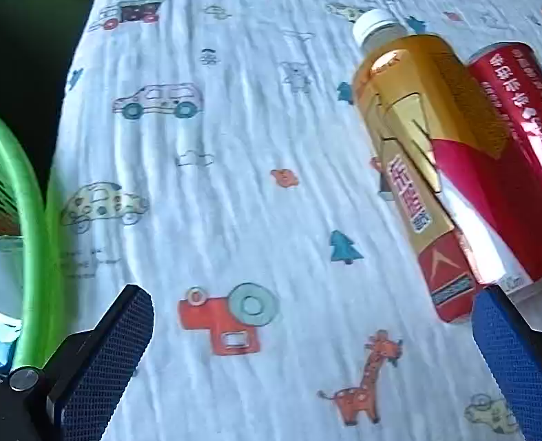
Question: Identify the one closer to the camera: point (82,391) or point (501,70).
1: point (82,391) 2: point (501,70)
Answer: 1

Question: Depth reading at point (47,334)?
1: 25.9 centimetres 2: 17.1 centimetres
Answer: 2

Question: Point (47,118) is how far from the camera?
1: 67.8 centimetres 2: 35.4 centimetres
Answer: 1

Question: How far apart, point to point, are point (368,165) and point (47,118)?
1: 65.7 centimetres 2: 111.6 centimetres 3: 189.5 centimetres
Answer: 1

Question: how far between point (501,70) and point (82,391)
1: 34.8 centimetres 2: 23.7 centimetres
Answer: 2

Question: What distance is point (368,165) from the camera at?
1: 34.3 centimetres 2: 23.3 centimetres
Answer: 2

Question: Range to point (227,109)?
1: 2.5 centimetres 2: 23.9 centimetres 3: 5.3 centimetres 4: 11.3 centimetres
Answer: 2

